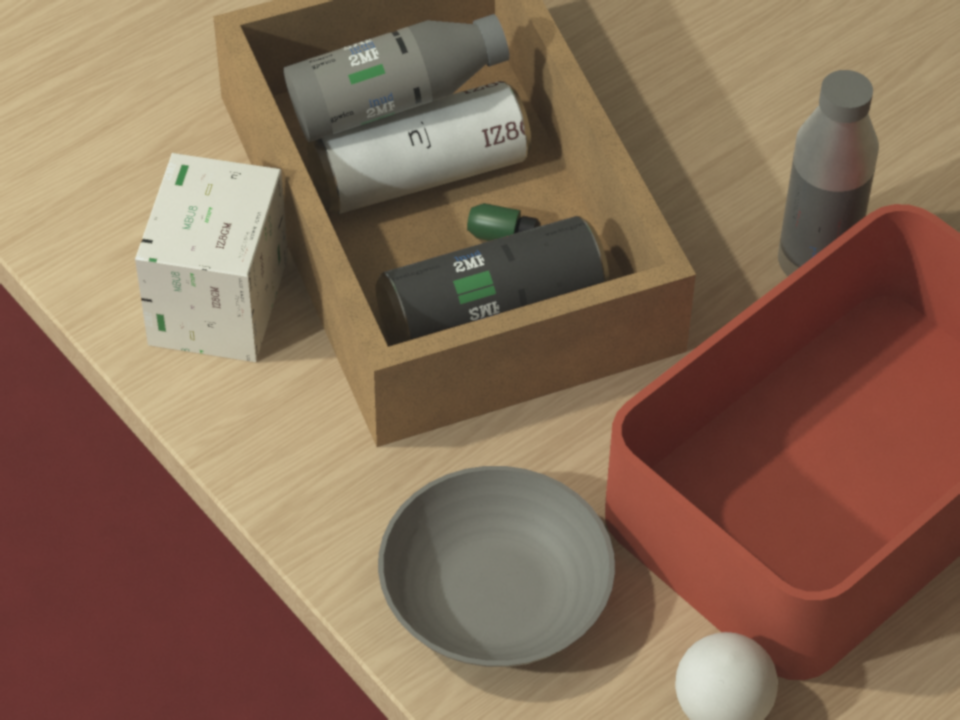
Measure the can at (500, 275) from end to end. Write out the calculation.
Physical size ≈ 13.9 cm
Opposite edges: (379, 311), (601, 246)
Apparent size = sqrt((601 - 379)^2 + (311 - 246)^2) = 231 px
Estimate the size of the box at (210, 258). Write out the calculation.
Physical size ≈ 11.7 cm
Opposite edges: (196, 352), (226, 161)
Apparent size = sqrt((226 - 196)^2 + (352 - 161)^2) = 193 px
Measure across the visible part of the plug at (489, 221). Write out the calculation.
Physical size ≈ 3.8 cm
Opposite edges: (468, 218), (528, 229)
Apparent size = sqrt((528 - 468)^2 + (229 - 218)^2) = 61 px
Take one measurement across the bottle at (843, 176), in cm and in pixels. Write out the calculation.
Physical size ≈ 4.8 cm
Opposite edges: (791, 168), (872, 181)
Apparent size = sqrt((872 - 791)^2 + (181 - 168)^2) = 82 px
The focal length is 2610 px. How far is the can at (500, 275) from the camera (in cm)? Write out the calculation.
Depth = focal length * physical size / apparent size = 2610 * 13.9 / 231 = 157.1 cm
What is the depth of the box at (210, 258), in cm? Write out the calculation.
Depth = focal length * physical size / apparent size = 2610 * 11.7 / 193 = 158.2 cm
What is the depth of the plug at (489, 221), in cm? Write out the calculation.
Depth = focal length * physical size / apparent size = 2610 * 3.8 / 61 = 162.6 cm
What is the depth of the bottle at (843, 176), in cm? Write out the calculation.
Depth = focal length * physical size / apparent size = 2610 * 4.8 / 82 = 152.8 cm
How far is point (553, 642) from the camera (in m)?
1.445
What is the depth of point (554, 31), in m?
1.645
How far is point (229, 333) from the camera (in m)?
1.560
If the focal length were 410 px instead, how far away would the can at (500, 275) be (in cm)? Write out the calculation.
Depth = focal length * physical size / apparent size = 410 * 13.9 / 231 = 24.7 cm
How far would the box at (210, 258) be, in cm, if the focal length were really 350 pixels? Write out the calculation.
Depth = focal length * physical size / apparent size = 350 * 11.7 / 193 = 21.2 cm
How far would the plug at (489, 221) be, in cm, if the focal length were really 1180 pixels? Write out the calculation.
Depth = focal length * physical size / apparent size = 1180 * 3.8 / 61 = 73.5 cm
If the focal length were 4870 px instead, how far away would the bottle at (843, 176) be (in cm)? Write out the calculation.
Depth = focal length * physical size / apparent size = 4870 * 4.8 / 82 = 285.1 cm
